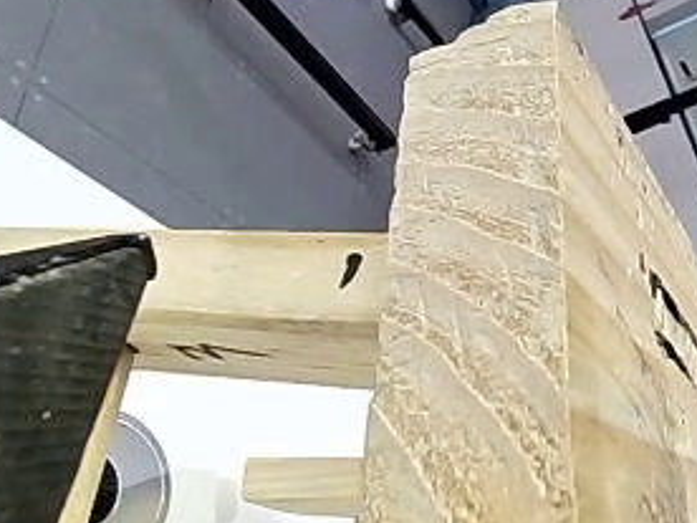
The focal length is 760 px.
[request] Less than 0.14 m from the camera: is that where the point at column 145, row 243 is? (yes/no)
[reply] yes
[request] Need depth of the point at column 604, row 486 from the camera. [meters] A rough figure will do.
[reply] roughly 0.07 m
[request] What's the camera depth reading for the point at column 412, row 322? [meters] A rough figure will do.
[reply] roughly 0.09 m
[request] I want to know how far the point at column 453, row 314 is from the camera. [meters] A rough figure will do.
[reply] roughly 0.09 m
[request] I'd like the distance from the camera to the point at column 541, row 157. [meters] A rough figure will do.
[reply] roughly 0.09 m
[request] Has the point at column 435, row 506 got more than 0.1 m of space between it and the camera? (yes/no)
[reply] no
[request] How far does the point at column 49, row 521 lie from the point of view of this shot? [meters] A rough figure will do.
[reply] roughly 0.09 m
